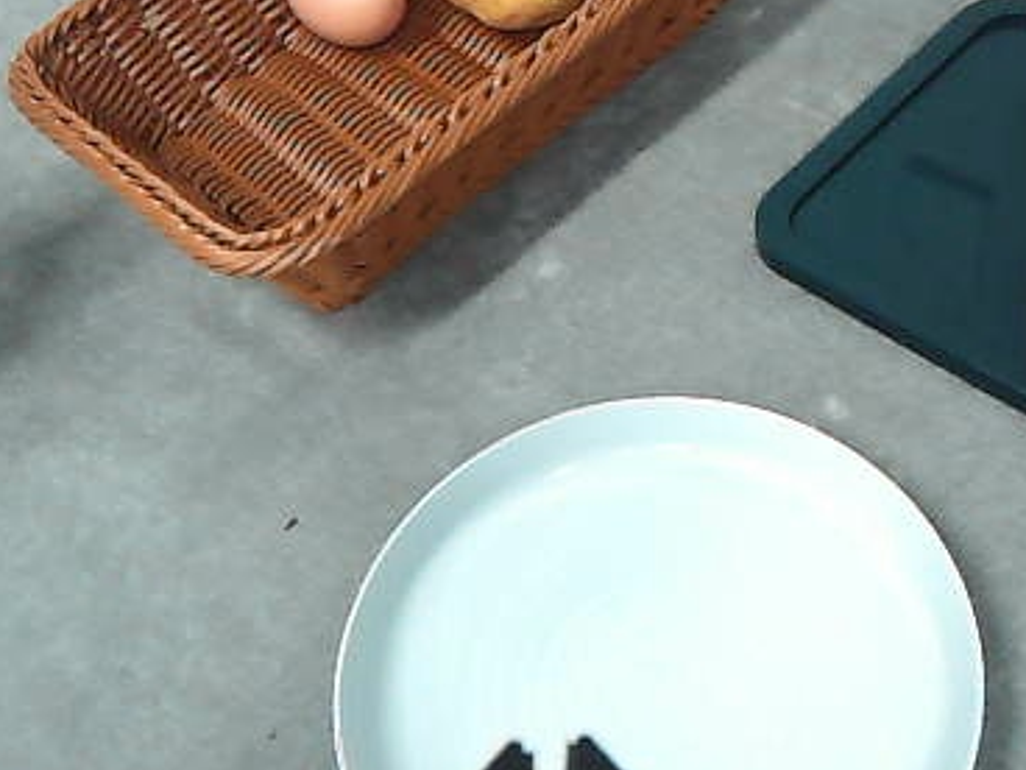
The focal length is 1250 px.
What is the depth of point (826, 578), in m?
0.380
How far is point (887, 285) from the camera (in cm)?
43.4
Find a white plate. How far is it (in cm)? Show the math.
Pixel: (684, 581)
Edge pixels: (337, 722), (980, 650)
Apparent size = sqrt((980 - 337)**2 + (722 - 650)**2) = 647 px
True size ~ 18.4 cm
Distance from the camera = focal length * true size / apparent size = 1250 * 18.4 / 647 = 35.5 cm
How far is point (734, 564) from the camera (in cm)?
38.8
